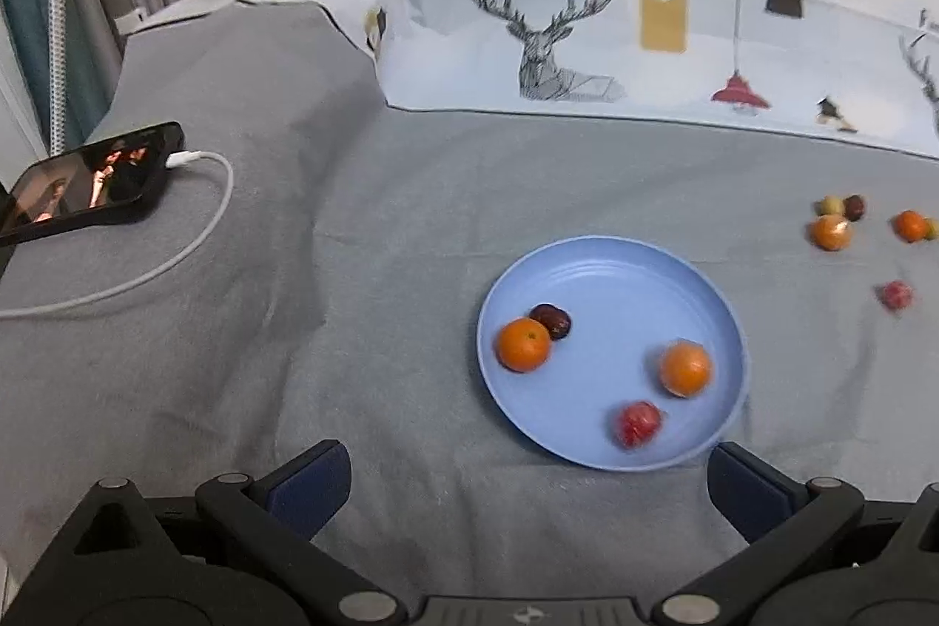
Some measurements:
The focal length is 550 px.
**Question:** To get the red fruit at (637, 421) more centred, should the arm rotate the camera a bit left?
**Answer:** No

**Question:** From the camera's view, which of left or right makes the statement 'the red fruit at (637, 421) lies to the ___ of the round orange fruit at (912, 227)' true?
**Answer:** Left

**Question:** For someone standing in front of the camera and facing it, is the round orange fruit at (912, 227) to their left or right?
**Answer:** Left

